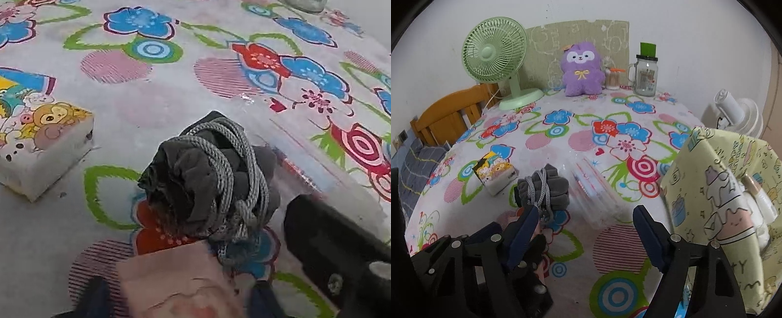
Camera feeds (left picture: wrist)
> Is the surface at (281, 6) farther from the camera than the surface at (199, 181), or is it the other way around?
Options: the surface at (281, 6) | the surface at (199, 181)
the surface at (281, 6)
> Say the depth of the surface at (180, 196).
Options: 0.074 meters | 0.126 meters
0.126 meters
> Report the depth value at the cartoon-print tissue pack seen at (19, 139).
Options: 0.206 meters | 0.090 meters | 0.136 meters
0.136 meters
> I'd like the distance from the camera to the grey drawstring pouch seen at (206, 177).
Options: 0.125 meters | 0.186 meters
0.125 meters
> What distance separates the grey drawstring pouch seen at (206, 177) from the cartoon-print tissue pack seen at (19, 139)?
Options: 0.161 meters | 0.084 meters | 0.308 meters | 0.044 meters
0.084 meters
